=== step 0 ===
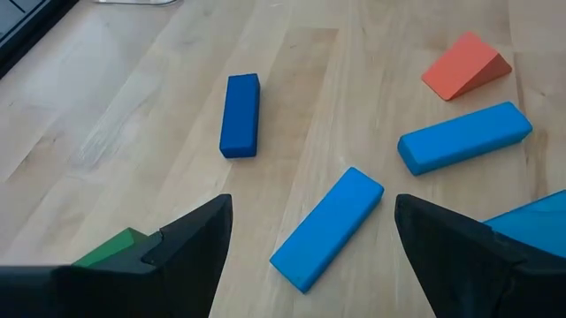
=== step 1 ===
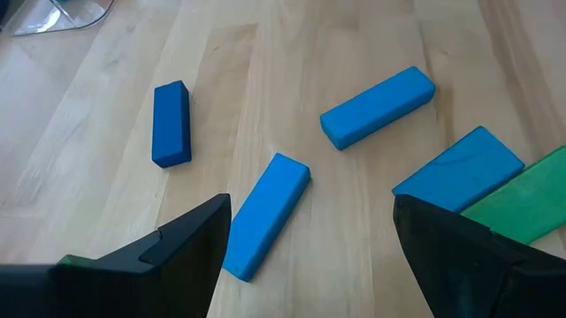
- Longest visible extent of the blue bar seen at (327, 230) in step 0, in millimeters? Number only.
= 75
